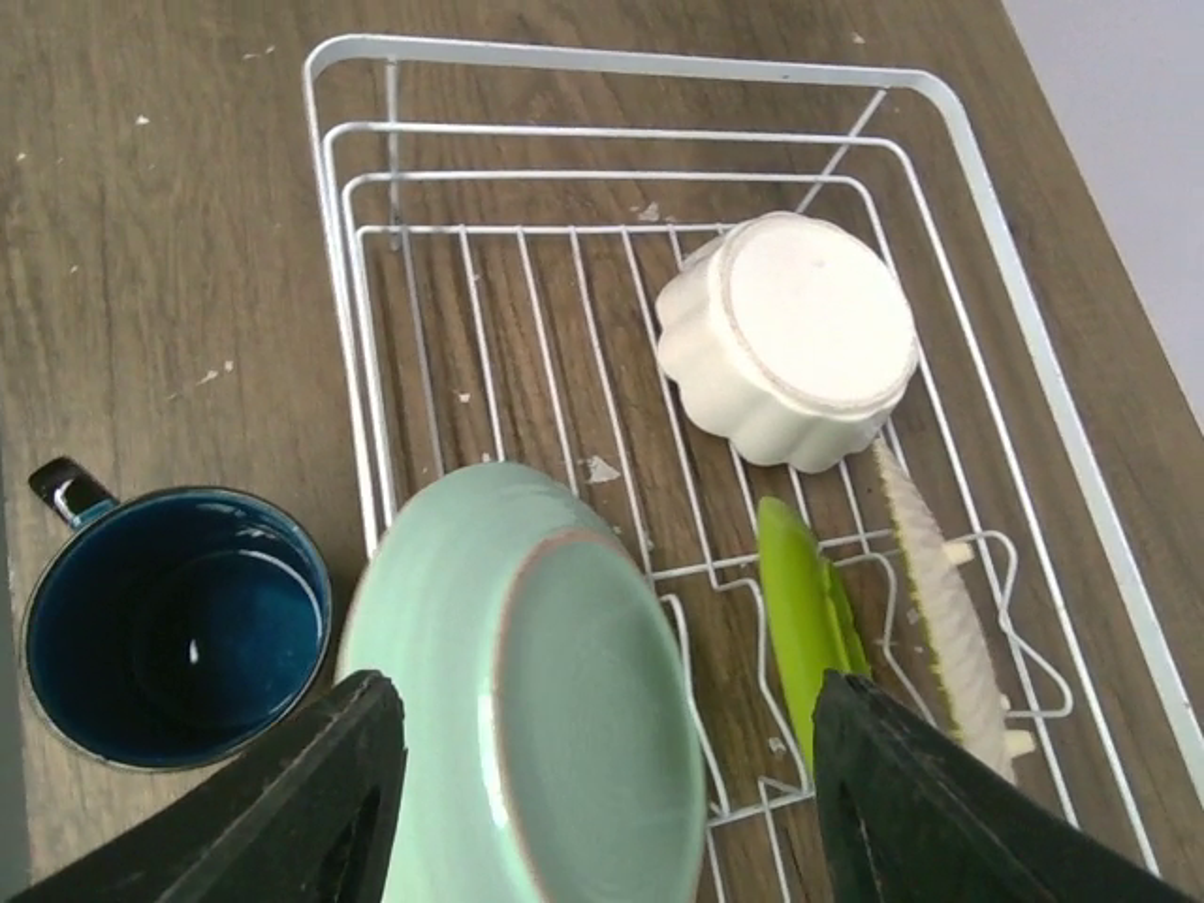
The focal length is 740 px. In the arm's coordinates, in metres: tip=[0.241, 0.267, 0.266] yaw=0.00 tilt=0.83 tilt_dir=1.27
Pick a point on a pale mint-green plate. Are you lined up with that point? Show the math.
Pale mint-green plate: at (520, 634)
Going straight down, the gripper lands at: (483, 714)
Error right in the image: about 0.011 m
Error up in the image: about 0.022 m
Image right, in the arm's axes = (cos(yaw), sin(yaw)) = (cos(0.00), sin(0.00)) = (1.000, 0.000)
Image up, in the arm's axes = (-sin(yaw), cos(yaw)) = (0.000, 1.000)
Move = error right * image right + error up * image up = 0.011 * (1.000, 0.000) + 0.022 * (0.000, 1.000) = (0.011, 0.022) m
Target = tip + move = (0.241, 0.267) + (0.011, 0.022) = (0.252, 0.289) m
Distance to move = sqrt(0.011^2 + 0.022^2) = 0.025 m
Lined up (within 0.02 m)? 0.025 >= 0.02, so no
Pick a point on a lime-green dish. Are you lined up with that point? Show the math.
Lime-green dish: at (813, 631)
Going straight down, the gripper lands at: (483, 714)
Error right in the image: about 0.118 m
Error up in the image: about 0.029 m
Image right, in the arm's axes = (cos(yaw), sin(yaw)) = (cos(0.00), sin(0.00)) = (1.000, 0.000)
Image up, in the arm's axes = (-sin(yaw), cos(yaw)) = (0.000, 1.000)
Move = error right * image right + error up * image up = 0.118 * (1.000, 0.000) + 0.029 * (0.000, 1.000) = (0.118, 0.029) m
Target = tip + move = (0.241, 0.267) + (0.118, 0.029) = (0.359, 0.296) m
Distance to move = sqrt(0.118^2 + 0.029^2) = 0.122 m
Lined up (within 0.02 m)? 0.122 >= 0.02, so no
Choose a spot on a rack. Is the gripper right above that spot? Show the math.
Rack: at (533, 277)
Going straight down, the gripper lands at: (483, 714)
Error right in the image: about 0.035 m
Error up in the image: about 0.224 m
Image right, in the arm's axes = (cos(yaw), sin(yaw)) = (cos(0.00), sin(0.00)) = (1.000, 0.000)
Image up, in the arm's axes = (-sin(yaw), cos(yaw)) = (0.000, 1.000)
Move = error right * image right + error up * image up = 0.035 * (1.000, 0.000) + 0.224 * (0.000, 1.000) = (0.035, 0.224) m
Target = tip + move = (0.241, 0.267) + (0.035, 0.224) = (0.276, 0.491) m
Distance to move = sqrt(0.035^2 + 0.224^2) = 0.227 m
Lined up (within 0.02 m)? 0.227 >= 0.02, so no
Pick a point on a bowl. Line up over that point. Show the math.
Bowl: at (787, 347)
Going straight down, the gripper lands at: (483, 714)
Error right in the image: about 0.145 m
Error up in the image: about 0.167 m
Image right, in the arm's axes = (cos(yaw), sin(yaw)) = (cos(0.00), sin(0.00)) = (1.000, 0.000)
Image up, in the arm's axes = (-sin(yaw), cos(yaw)) = (0.000, 1.000)
Move = error right * image right + error up * image up = 0.145 * (1.000, 0.000) + 0.167 * (0.000, 1.000) = (0.145, 0.167) m
Target = tip + move = (0.241, 0.267) + (0.145, 0.167) = (0.386, 0.434) m
Distance to move = sqrt(0.145^2 + 0.167^2) = 0.221 m
Already lined up (within 0.02 m)? 0.221 >= 0.02, so no
